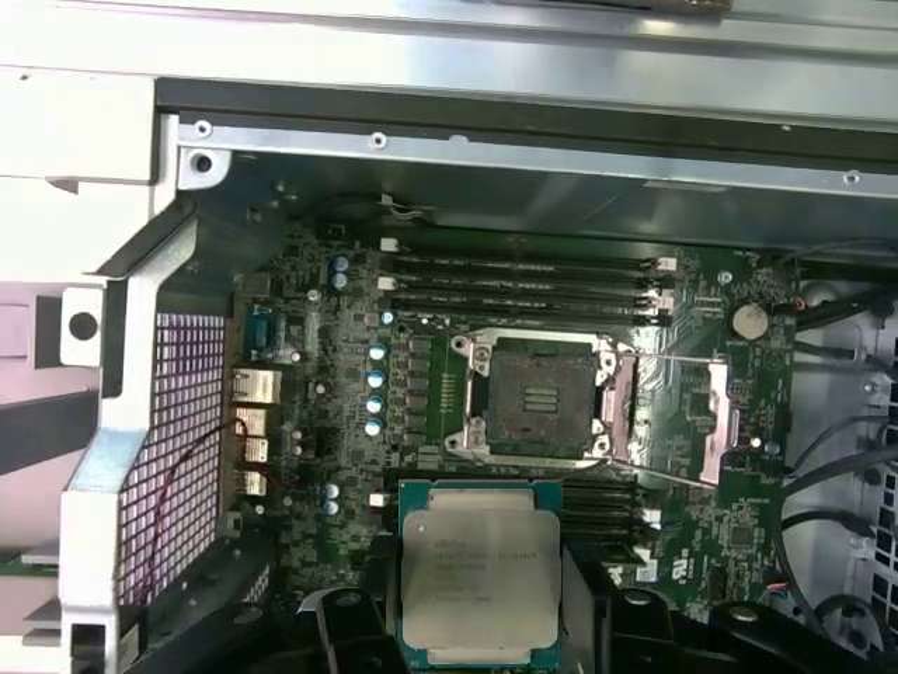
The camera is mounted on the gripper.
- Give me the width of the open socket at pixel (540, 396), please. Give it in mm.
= 74
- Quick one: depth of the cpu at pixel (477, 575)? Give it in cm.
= 15.1
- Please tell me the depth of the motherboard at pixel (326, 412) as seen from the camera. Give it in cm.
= 31.2
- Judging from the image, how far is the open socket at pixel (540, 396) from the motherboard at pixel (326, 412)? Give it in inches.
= 4.7
